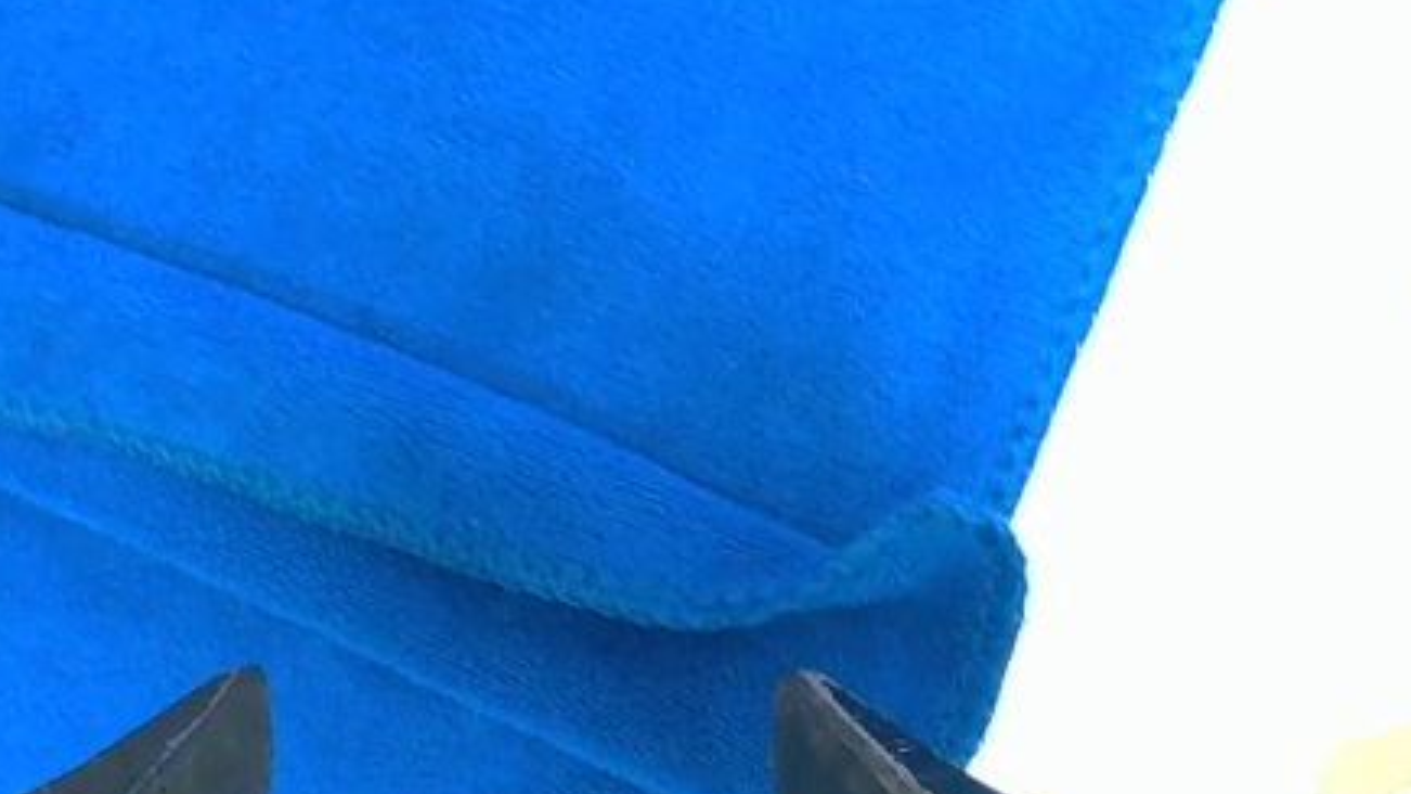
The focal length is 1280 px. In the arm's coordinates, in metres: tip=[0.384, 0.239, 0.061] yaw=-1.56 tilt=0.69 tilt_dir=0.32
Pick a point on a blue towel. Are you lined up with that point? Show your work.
Blue towel: at (277, 76)
Going straight down, the gripper lands at: (585, 615)
Gap right in the image ≈ -0.044 m
Gap up in the image ≈ 0.075 m
Image right, in the arm's axes = (cos(yaw), sin(yaw)) = (cos(-1.56), sin(-1.56)) = (0.011, -1.000)
Image up, in the arm's axes = (-sin(yaw), cos(yaw)) = (1.000, 0.011)
Move = gap right * image right + gap up * image up = -0.044 * (0.011, -1.000) + 0.075 * (1.000, 0.011) = (0.075, 0.045) m
Target = tip + move = (0.384, 0.239) + (0.075, 0.045) = (0.459, 0.284) m
Distance to move = sqrt(0.075^2 + 0.045^2) = 0.087 m
Lined up (within 0.02 m)? 0.087 >= 0.02, so no
